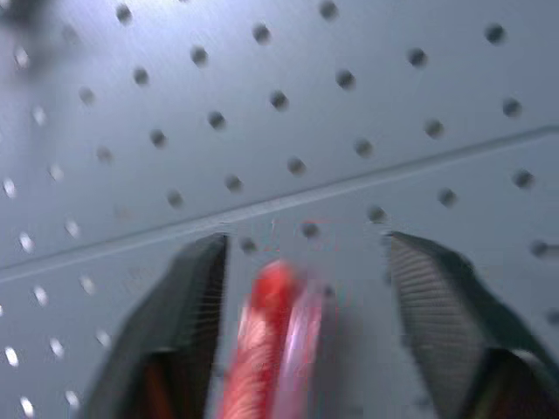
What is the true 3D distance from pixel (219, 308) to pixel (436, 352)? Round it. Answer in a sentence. A straight line from pixel (219, 308) to pixel (436, 352) would be 5 cm long.
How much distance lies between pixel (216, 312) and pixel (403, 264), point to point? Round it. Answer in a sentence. Taking depth into account, pixel (216, 312) and pixel (403, 264) are 5 cm apart.
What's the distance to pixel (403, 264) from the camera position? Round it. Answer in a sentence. The camera is separated from pixel (403, 264) by 9 cm.
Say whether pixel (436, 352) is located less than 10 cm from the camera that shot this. yes
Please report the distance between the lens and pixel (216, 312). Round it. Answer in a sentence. Measured from the camera, pixel (216, 312) is 8 cm away.
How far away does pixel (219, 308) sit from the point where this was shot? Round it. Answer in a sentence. The scene depth at pixel (219, 308) is 8 cm.
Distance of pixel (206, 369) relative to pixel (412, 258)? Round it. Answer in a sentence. The vector from pixel (412, 258) to pixel (206, 369) has a length of 5 cm.
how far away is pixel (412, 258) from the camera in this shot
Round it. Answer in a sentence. Pixel (412, 258) appears at a camera distance of 8 cm.
